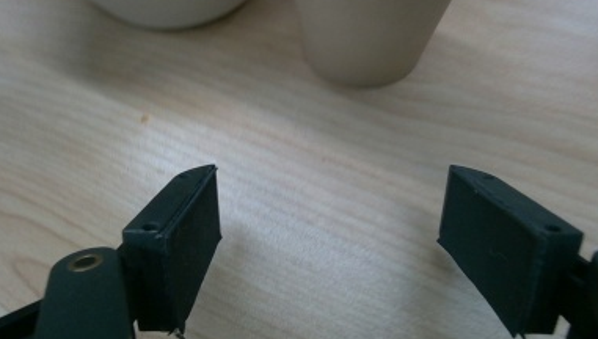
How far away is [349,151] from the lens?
0.13 m

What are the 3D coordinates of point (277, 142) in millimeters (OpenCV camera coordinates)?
(-8, -11, 133)

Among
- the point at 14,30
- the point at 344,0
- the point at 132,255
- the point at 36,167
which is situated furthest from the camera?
the point at 14,30

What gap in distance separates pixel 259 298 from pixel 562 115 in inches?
5.32

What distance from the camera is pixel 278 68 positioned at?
14.9 centimetres

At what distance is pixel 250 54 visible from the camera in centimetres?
15.3

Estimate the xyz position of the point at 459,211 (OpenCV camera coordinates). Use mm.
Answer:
(40, 10, 85)

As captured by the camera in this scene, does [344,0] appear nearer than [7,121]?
Yes

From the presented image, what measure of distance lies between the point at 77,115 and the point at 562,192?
190 millimetres

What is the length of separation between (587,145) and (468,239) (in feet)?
0.28

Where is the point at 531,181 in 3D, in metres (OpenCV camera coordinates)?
(0.084, 0.004, 0.122)

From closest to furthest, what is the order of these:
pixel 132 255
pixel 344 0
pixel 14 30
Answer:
pixel 132 255 → pixel 344 0 → pixel 14 30

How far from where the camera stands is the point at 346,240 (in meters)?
0.12

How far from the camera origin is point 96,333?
1.85 inches

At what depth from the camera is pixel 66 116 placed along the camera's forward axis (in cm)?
14.2

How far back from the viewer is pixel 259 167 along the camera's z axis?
0.421ft

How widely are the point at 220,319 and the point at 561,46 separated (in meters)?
0.18

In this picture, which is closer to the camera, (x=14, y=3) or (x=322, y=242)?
(x=322, y=242)

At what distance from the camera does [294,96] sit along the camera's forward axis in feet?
0.47

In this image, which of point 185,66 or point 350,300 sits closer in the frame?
point 350,300

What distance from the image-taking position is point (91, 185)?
12.7cm

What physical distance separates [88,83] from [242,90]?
6.9 cm

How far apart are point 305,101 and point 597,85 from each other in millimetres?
121
